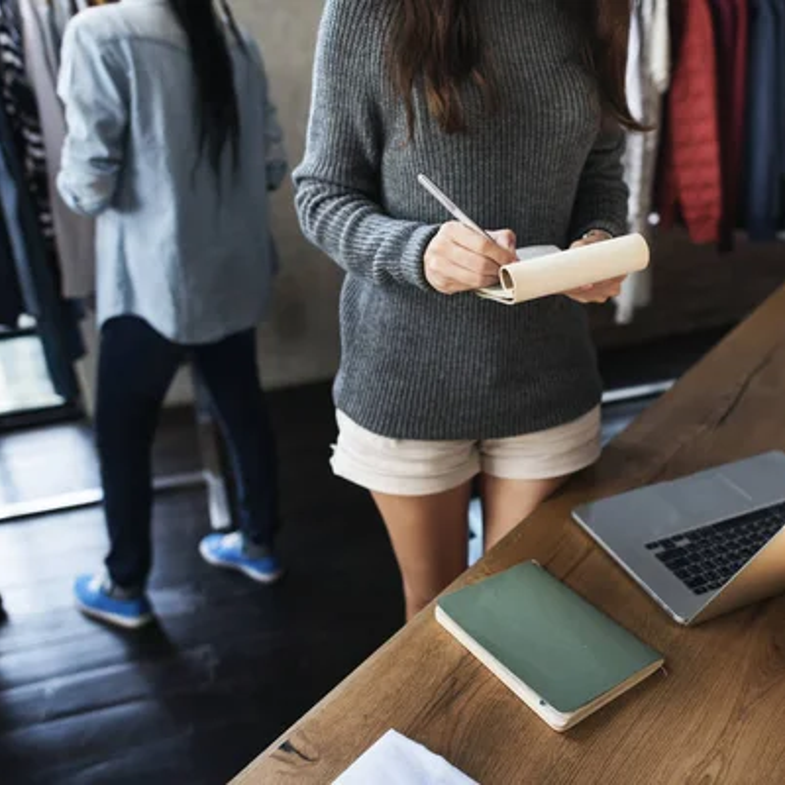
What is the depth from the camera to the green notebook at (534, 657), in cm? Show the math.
Edges: (481, 579), (611, 701)
Physical span parallel to the image plane ≈ 17.7 cm
Span in the image = sqrt((611 - 481)^2 + (701 - 579)^2) = 178 px
Focal length ≈ 860 px
Distance = focal length * physical span / span in the image = 860 * 17.7 / 178 = 85.5 cm
